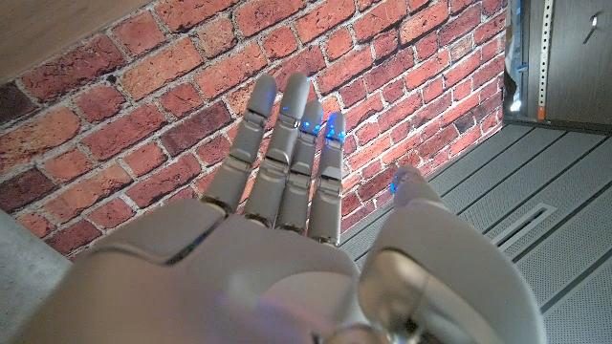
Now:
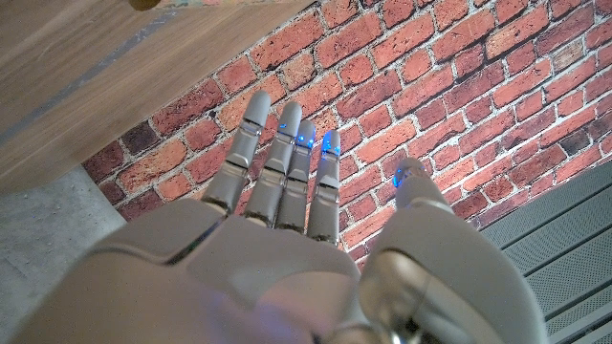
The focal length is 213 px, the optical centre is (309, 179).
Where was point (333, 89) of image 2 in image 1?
[256, 60]
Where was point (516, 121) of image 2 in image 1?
[423, 103]
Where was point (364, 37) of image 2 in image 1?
[287, 8]
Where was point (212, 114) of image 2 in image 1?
[111, 79]
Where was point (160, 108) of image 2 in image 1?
[31, 66]
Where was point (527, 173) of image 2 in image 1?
[430, 148]
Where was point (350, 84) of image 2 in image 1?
[274, 57]
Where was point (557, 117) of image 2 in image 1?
[453, 101]
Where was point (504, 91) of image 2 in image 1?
[414, 75]
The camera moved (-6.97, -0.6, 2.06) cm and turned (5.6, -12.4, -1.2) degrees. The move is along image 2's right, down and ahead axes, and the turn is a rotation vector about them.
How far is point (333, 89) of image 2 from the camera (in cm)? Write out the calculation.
Match in image 1: (256, 60)
Lens distortion: small, but non-square pixels can throw off triangulation
Depth by eye ≈ 56.3 cm
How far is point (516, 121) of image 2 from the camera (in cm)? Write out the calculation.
Match in image 1: (423, 103)
Lens distortion: small
Without the rotation = (423, 103) rotated by (-5.6, 12.4, 1.2) degrees = (488, 119)
Parallax in x = 488 − 516 = -28 px
Pixels from centre = 488 − 309 = 179 px
Depth = (focal length × move right − pixels from centre × move ahead) / parallax = (213 × (-6.97) − 179 × 2.06) / (-28) = (-1484.61 − 368.74) / (-28) = -1853.35 / (-28) = 66.2 cm
